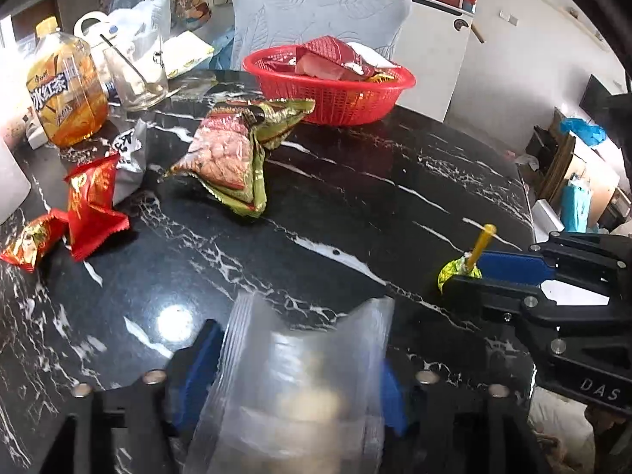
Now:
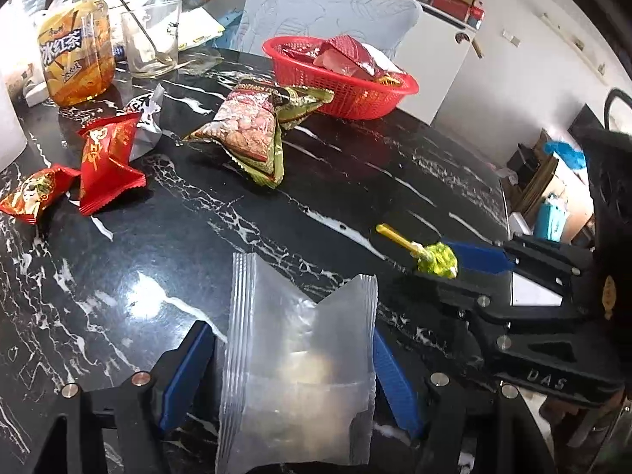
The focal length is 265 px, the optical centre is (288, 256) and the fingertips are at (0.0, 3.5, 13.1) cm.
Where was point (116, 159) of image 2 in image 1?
[98, 205]
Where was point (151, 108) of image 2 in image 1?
[133, 146]
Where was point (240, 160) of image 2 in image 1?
[218, 191]
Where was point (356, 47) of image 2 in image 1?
[338, 47]
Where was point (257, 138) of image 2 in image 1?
[231, 165]
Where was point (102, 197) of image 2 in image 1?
[90, 242]
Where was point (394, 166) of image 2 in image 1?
[397, 173]
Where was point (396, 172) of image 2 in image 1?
[399, 178]
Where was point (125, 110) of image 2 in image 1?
[110, 150]
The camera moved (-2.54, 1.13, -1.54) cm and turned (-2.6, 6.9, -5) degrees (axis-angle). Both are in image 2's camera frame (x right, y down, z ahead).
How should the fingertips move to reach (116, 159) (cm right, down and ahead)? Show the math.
Match in image 1: (98, 205)
Lens distortion: too large to triangulate
Depth by eye ~ 13.3 cm
Right of the camera ~ -10.8 cm
Down from the camera ~ -6.1 cm
From the fingertips = (right, down, depth) - fingertips = (-10.8, -6.1, 13.3) - (0.0, 3.5, 13.1) = (-10.8, -9.6, 0.2) cm
Between the fingers? no
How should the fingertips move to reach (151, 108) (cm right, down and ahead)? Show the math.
Match in image 1: (133, 146)
Lens distortion: significant, but it mostly cancels in the depth
Without the rotation = (133, 146) rotated by (2.6, -6.9, 5) degrees = (95, 106)
Disparity in x = 95 - 151 = -56 px
Pixels from centre = 95 - 288 = -193 px
Depth = (focal length * move right - pixels from centre * move ahead) / disparity = (265 * (-2.54) - (-193) * (-1.54)) / (-56) = (-673.1 - 297.22) / (-56) = -970.32 / (-56) = 17.3 cm
Right of the camera ~ -11.3 cm
Down from the camera ~ -12.3 cm
From the fingertips = (right, down, depth) - fingertips = (-11.3, -12.3, 17.3) - (0.0, 3.5, 13.1) = (-11.3, -15.8, 4.2) cm
Between the fingers? no
